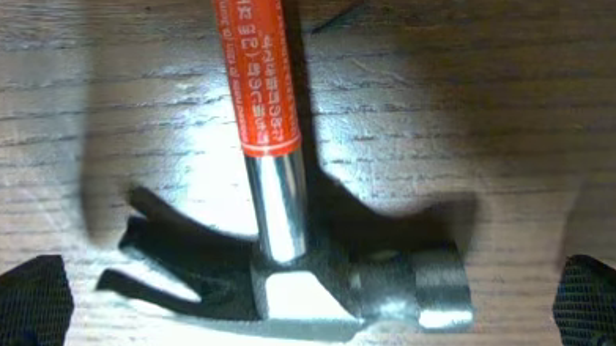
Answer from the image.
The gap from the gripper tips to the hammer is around 0.7 cm.
